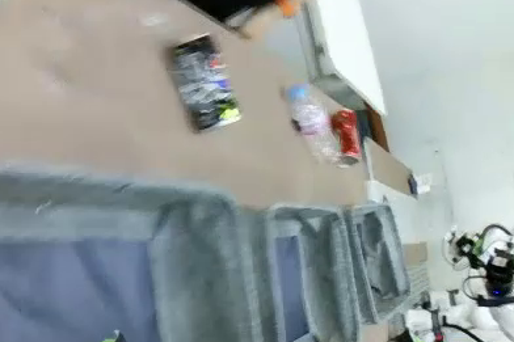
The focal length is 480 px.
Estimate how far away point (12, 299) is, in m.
0.314
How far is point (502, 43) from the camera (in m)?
2.896
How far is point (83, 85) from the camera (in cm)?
41.6
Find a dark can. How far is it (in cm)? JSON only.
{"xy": [206, 83], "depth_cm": 54.3}
